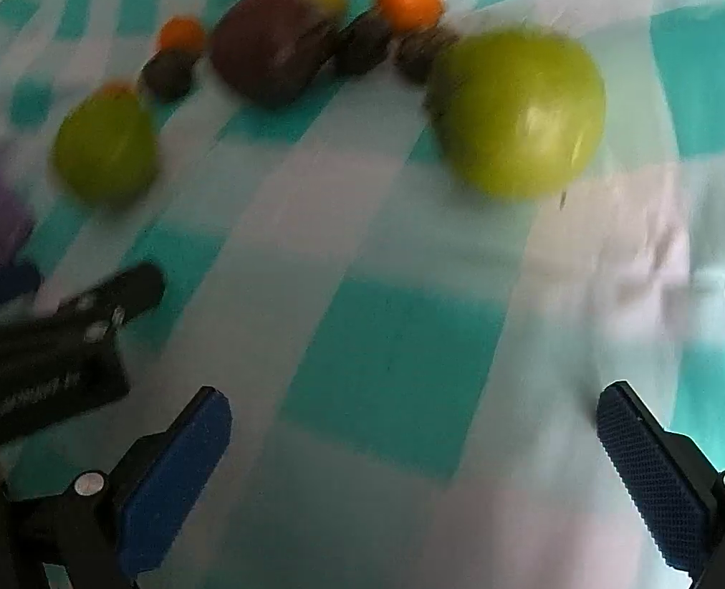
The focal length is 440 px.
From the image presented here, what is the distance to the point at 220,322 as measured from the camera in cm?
15.4

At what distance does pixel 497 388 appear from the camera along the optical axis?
0.372 ft

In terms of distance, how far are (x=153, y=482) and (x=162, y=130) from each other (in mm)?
246

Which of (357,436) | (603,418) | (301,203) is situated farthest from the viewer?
(301,203)

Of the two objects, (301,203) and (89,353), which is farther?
(301,203)

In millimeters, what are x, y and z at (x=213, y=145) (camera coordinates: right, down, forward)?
(-82, -78, 220)

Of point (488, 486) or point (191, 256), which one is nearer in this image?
point (488, 486)

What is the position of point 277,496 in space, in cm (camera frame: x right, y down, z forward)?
(-2.5, 5.7, 11.5)

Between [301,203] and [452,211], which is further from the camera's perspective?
[301,203]

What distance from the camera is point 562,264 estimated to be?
123 millimetres

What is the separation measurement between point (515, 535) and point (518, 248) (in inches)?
3.35

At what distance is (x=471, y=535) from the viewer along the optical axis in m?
0.096

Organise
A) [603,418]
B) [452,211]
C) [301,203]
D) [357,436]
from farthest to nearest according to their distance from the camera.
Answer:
[301,203] > [452,211] > [357,436] > [603,418]

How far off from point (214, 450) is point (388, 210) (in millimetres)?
101

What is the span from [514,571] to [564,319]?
0.231 ft

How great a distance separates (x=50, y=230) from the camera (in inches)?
9.38

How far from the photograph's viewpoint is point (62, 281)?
0.665 ft

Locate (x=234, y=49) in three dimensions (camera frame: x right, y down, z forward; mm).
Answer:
(-65, -116, 184)

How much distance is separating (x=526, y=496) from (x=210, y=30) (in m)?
0.352

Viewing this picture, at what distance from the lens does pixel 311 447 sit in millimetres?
121

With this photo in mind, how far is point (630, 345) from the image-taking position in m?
0.104

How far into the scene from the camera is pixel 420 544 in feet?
0.322

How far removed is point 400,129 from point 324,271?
0.076 metres
